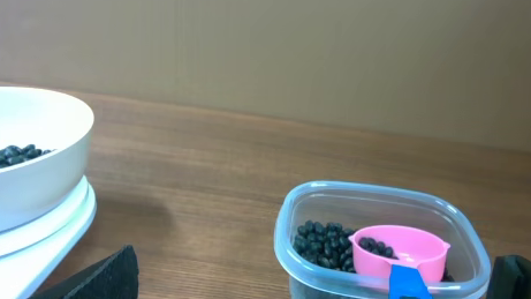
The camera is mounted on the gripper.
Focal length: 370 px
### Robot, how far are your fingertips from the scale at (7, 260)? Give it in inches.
11.7

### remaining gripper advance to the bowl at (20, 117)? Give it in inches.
10.2

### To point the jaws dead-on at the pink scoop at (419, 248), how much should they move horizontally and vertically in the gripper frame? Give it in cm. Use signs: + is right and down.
[8.3, 14.5]

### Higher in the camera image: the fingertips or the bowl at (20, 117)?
the bowl at (20, 117)

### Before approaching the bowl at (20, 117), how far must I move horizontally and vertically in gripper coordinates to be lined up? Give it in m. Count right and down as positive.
[-0.292, 0.062]

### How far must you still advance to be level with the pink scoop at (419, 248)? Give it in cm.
17.3

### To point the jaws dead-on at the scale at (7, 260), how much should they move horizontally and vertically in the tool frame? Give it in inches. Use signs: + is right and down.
[-9.1, 5.0]

